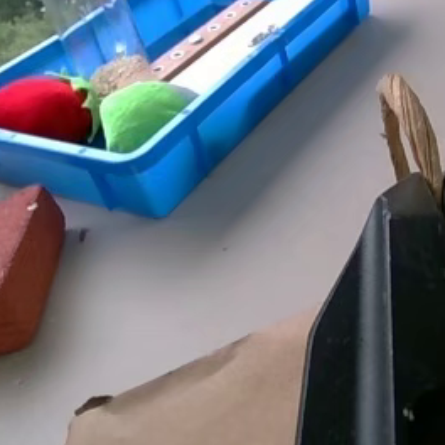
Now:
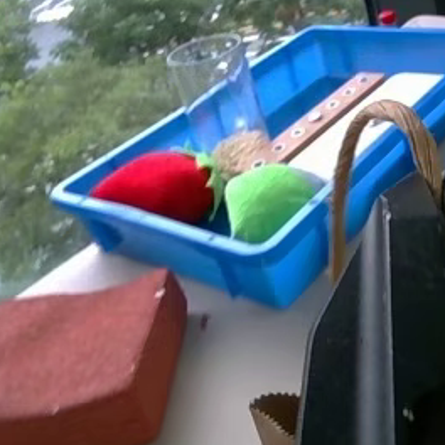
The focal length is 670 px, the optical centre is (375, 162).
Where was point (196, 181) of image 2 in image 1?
[71, 102]
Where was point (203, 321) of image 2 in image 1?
[81, 234]
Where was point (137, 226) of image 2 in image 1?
[7, 146]
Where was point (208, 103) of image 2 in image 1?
[83, 30]
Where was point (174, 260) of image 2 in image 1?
[48, 178]
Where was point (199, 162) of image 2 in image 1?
[75, 85]
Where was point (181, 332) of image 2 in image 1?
[58, 245]
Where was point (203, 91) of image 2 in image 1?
[77, 18]
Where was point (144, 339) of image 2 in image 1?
[14, 247]
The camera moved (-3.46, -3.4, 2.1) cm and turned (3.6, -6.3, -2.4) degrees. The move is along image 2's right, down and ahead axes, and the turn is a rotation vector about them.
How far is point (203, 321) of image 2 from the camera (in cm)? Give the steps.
In image 1: (81, 234)
Lens distortion: small
Corrected for the turn = (81, 234) rotated by (-3.6, 6.3, 2.4) degrees = (160, 263)
Disparity in y = 263 - 321 = -58 px
Pixels from centre = 263 - 162 = 101 px
Depth = (focal length × move down - pixels from centre × move ahead) / disparity = (670 × (-3.4) - 101 × 2.1) / (-58) = (-2278 - 212.1) / (-58) = -2490.1 / (-58) = 42.9 cm
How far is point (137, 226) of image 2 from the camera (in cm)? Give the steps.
In image 1: (7, 146)
Lens distortion: small
Corrected for the turn = (7, 146) rotated by (-3.6, 6.3, 2.4) degrees = (98, 175)
Disparity in y = 175 - 226 = -51 px
Pixels from centre = 175 - 162 = 13 px
Depth = (focal length × move down - pixels from centre × move ahead) / disparity = (670 × (-3.4) - 13 × 2.1) / (-51) = (-2278 - 27.3) / (-51) = -2305.3 / (-51) = 45.2 cm
